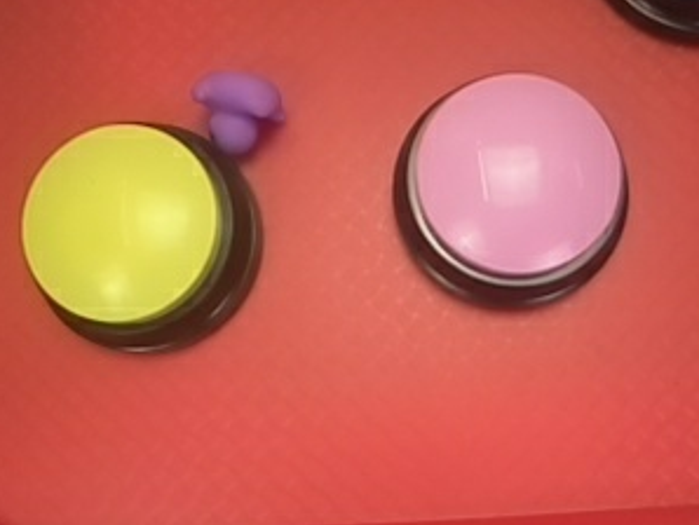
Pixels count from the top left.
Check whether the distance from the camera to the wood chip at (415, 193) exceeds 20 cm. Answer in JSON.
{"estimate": null}

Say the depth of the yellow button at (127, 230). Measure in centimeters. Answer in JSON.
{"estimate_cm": 27.5}

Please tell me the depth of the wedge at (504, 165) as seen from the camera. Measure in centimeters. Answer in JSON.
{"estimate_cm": null}

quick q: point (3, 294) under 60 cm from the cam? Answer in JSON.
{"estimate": true}

